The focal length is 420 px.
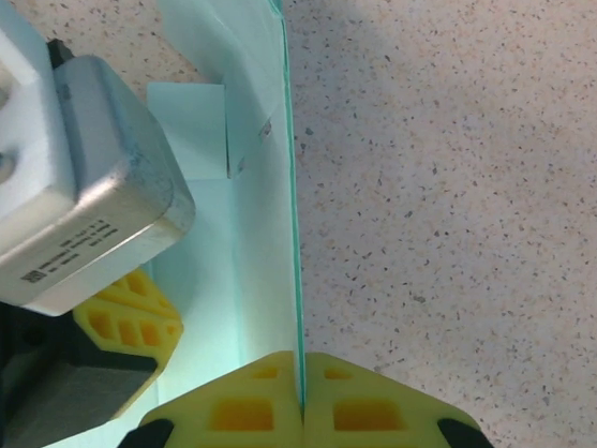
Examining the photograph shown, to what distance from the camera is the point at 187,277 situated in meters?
0.20

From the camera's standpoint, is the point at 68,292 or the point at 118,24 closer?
the point at 68,292

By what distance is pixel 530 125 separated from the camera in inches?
10.57

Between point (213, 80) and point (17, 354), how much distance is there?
150 millimetres

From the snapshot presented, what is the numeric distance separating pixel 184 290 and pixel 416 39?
19.8 centimetres

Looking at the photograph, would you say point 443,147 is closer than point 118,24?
No

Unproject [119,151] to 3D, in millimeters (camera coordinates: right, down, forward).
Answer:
(-31, -12, 71)

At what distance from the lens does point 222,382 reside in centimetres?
7.6

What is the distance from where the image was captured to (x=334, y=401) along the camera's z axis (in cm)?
7.1

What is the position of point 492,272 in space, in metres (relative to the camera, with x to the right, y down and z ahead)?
(0.114, 0.029, 0.246)

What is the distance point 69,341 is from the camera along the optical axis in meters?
0.11

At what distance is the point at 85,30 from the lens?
0.649ft

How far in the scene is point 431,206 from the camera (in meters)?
0.24

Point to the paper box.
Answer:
(265, 225)

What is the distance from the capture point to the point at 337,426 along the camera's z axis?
7.0 cm

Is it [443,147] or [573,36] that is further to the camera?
[573,36]

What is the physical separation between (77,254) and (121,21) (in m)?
0.17

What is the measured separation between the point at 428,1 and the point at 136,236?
252 millimetres
